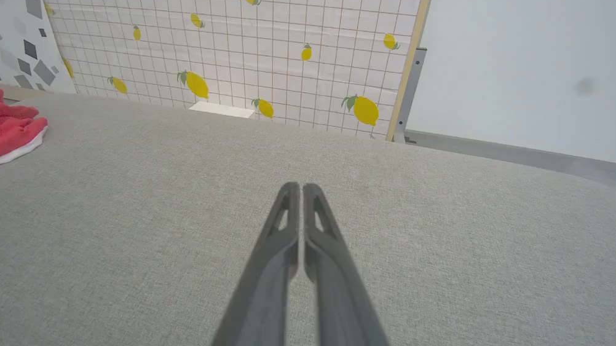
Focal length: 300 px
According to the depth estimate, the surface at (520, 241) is 31.8 centimetres from the camera.
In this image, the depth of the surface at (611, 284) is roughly 28.7 centimetres.
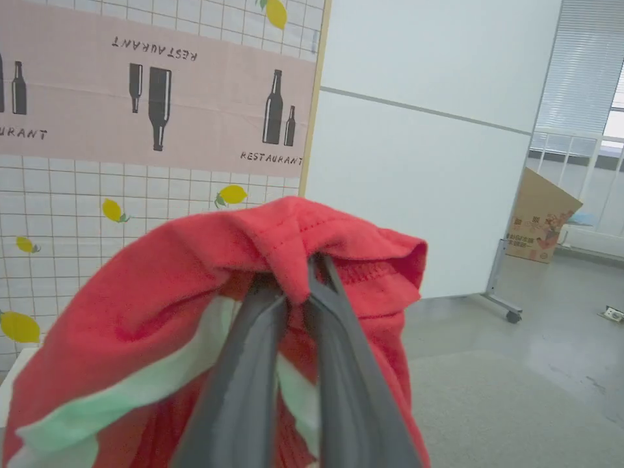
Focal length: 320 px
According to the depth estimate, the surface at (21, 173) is 59.1 centimetres from the camera.
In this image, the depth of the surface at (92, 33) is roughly 57.2 centimetres.
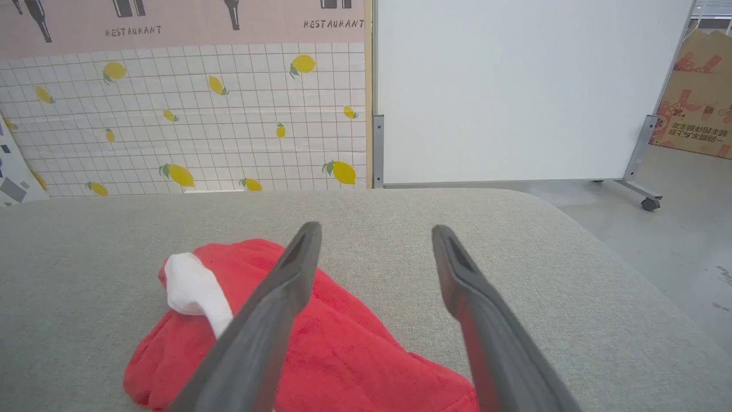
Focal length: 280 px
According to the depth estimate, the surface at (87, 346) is 23.1 centimetres from the camera.
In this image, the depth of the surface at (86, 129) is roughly 92.4 centimetres.
